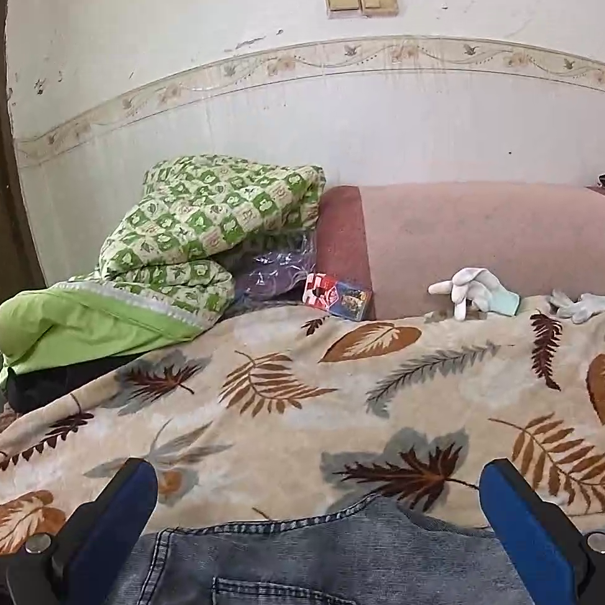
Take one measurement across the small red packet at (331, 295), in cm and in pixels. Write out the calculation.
Physical size ≈ 12.3 cm
Endpoints: (305, 285), (367, 309)
Size in the image = √((367 - 305)² + (309 - 285)²) = 66 px
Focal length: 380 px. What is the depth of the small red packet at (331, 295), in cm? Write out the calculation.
Distance from the camera = focal length · physical size / size in the image = 380 · 12.3 / 66 = 70.8 cm
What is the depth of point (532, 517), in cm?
7.6
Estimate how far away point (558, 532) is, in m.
0.067
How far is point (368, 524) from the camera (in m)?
0.258
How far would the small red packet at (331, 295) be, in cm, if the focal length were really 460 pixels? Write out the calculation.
Distance from the camera = focal length · physical size / size in the image = 460 · 12.3 / 66 = 85.7 cm
